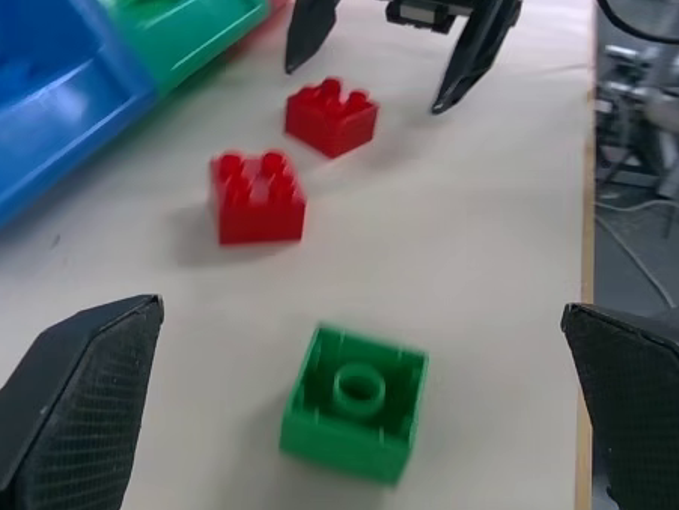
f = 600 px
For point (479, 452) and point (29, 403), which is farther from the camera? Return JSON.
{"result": "point (479, 452)"}
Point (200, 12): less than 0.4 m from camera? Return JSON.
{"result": true}
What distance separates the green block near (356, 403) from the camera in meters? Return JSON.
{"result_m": 0.150}
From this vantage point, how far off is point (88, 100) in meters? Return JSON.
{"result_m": 0.211}
